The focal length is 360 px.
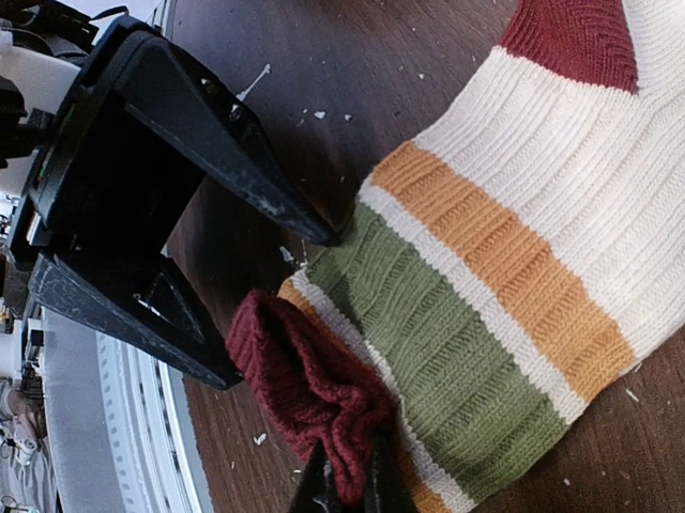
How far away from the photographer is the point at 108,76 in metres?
0.086

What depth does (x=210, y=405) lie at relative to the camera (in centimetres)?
15.1

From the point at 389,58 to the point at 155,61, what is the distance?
0.273 ft

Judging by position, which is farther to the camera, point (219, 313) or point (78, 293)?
point (219, 313)

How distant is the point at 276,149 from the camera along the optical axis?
152 mm

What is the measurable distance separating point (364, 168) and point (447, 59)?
0.049 metres

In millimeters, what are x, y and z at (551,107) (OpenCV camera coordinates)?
(54, -38, 80)

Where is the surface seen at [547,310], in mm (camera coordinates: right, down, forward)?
(44, 13, 72)

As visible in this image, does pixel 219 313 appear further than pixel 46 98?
Yes

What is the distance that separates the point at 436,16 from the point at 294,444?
0.149m

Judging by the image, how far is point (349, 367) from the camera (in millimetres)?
92

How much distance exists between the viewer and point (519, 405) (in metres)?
0.070

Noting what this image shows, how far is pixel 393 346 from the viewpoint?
0.090 meters

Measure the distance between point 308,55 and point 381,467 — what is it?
0.542 feet

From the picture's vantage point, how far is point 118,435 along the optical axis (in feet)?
0.691

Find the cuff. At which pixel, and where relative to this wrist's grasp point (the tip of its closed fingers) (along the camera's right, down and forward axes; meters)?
(311, 394), offset (-0.011, -0.018, -0.003)

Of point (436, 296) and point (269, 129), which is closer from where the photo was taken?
point (436, 296)

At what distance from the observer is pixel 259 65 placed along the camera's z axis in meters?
0.177
